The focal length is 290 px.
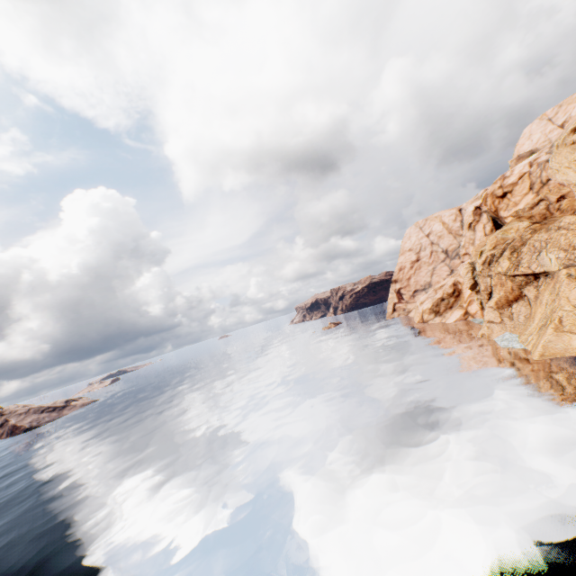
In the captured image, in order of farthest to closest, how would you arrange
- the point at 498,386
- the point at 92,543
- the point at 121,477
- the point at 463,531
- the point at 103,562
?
the point at 121,477 > the point at 498,386 > the point at 92,543 > the point at 103,562 > the point at 463,531

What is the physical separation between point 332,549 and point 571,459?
49.0 ft

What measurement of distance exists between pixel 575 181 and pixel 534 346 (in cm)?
2247

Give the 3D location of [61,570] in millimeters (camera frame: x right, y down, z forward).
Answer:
(-16971, 21155, 21594)

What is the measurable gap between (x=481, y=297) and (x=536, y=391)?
1081 inches

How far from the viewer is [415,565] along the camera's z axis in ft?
45.2

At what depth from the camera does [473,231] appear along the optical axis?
221 ft

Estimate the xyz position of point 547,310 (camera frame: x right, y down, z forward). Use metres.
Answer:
(30.74, 2.72, 34.09)

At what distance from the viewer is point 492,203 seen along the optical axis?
60.4 m

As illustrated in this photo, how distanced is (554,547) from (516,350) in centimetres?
2797

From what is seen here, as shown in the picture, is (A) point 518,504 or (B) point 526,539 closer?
(B) point 526,539

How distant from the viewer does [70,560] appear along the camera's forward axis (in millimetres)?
22422

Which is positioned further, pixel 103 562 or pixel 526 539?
pixel 103 562

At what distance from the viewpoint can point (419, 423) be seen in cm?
2588

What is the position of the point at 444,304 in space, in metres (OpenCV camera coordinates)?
(34.67, 3.70, 63.94)

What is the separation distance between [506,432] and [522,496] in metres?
6.51

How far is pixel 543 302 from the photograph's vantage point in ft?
117

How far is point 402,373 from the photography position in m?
39.3

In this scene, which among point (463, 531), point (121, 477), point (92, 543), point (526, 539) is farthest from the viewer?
point (121, 477)

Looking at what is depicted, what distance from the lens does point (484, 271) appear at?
152 ft

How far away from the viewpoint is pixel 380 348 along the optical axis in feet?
187

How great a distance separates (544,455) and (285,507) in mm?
17118

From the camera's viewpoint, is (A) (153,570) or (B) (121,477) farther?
(B) (121,477)
